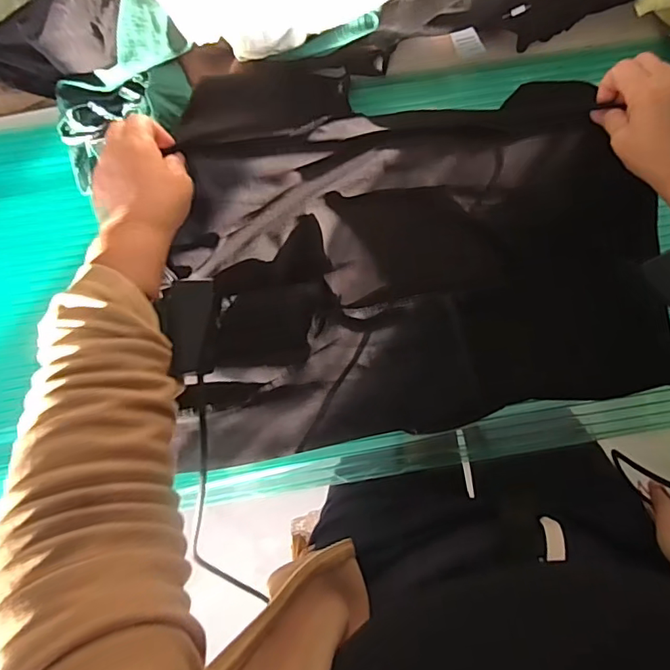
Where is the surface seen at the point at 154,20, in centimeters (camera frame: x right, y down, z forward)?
(-16.9, -30.0, 48.1)

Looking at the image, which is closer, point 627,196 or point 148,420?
point 148,420

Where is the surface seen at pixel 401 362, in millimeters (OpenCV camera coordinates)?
(63, 23, 459)

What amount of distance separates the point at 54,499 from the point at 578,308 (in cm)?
42.6

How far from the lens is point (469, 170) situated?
47.5cm

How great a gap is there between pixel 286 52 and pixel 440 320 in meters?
0.300

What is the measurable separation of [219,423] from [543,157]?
0.393 meters

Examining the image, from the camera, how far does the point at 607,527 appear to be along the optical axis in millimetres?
467

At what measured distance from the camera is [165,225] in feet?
1.392

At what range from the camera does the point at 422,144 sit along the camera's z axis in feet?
1.586

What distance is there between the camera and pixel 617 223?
0.441 metres

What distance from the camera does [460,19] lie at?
444 millimetres

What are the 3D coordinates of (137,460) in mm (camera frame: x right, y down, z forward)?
(-121, 76, 356)

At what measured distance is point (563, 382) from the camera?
45.8 cm

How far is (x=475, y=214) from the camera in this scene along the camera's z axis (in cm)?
47.1

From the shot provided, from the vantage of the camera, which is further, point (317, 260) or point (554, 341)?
point (317, 260)

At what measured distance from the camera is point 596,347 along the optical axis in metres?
0.458

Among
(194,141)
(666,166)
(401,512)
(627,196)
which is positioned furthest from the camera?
(401,512)

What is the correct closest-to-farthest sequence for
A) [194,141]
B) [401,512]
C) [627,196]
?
[627,196], [194,141], [401,512]

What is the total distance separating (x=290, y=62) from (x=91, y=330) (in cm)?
32.1

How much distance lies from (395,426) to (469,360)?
9.5cm

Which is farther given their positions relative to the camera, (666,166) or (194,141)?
(194,141)

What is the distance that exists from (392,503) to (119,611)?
30.9cm
